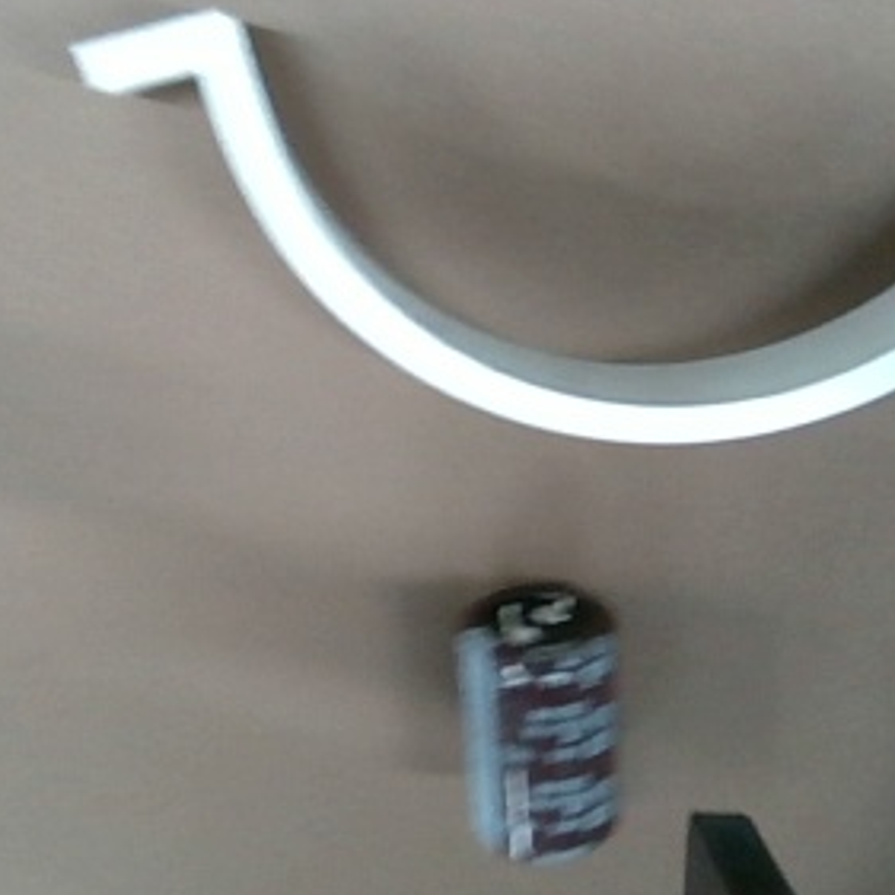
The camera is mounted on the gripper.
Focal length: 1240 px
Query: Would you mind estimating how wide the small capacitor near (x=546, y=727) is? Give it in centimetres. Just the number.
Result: 3.0
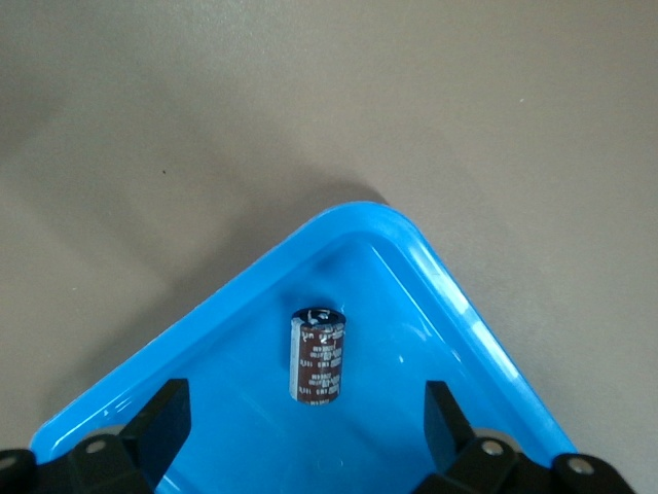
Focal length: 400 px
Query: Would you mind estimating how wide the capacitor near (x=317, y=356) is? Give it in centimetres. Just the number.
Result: 2.8
